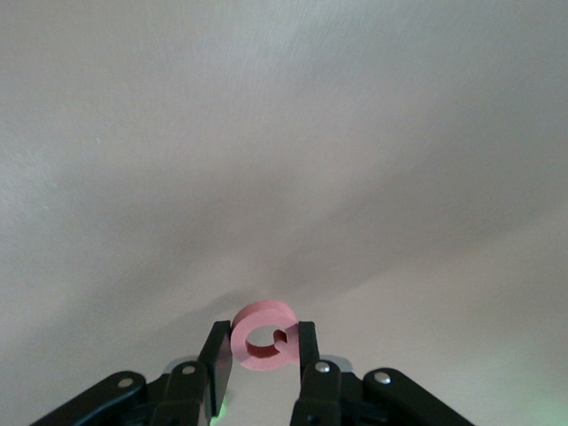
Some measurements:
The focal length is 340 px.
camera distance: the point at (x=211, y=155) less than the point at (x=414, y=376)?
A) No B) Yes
B) Yes
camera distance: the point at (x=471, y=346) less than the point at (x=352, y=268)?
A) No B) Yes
A) No
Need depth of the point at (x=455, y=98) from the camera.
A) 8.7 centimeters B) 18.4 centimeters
B) 18.4 centimeters
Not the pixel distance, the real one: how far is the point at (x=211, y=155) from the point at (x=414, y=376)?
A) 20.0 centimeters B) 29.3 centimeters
A) 20.0 centimeters
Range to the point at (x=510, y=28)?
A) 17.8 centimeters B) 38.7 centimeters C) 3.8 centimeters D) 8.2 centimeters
A) 17.8 centimeters
